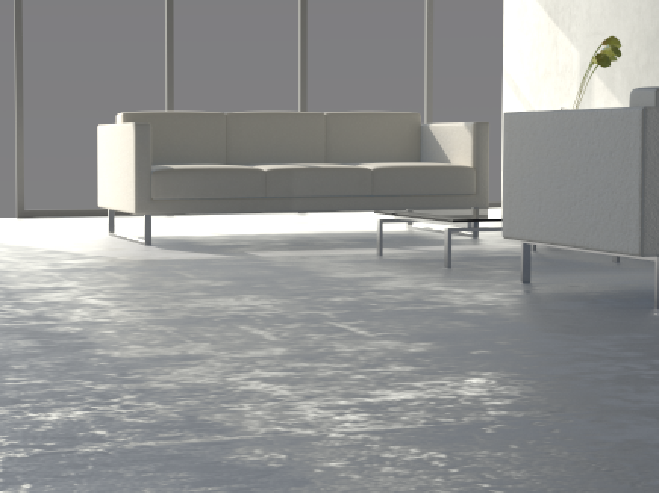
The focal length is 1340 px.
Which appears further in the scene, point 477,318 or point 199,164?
point 199,164

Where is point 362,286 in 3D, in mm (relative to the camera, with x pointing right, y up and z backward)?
(110, -137, -4649)

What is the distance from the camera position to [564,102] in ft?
26.7

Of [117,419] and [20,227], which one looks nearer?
[117,419]

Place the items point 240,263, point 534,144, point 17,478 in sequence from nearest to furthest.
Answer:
point 17,478
point 534,144
point 240,263

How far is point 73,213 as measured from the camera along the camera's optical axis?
878cm

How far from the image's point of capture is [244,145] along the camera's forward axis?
282 inches

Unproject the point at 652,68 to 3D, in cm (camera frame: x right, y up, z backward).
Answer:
(169, 94, -736)

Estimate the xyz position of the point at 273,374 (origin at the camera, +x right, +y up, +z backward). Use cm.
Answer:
(-12, -27, -289)

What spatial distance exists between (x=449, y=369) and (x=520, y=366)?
167mm

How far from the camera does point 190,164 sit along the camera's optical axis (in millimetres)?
7047

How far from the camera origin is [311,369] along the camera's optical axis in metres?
2.95

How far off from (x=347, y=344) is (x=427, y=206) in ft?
12.0

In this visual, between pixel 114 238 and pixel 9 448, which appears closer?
pixel 9 448

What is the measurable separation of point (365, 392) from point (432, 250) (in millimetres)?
3546

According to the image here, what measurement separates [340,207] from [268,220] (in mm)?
1834

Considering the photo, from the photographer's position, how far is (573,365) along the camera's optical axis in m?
3.07

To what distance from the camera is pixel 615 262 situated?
5650mm

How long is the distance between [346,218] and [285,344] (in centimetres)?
542

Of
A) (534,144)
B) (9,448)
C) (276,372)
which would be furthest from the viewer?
(534,144)

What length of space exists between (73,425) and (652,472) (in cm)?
96

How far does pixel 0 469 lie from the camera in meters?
2.01

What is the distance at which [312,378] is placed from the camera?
2.84 m
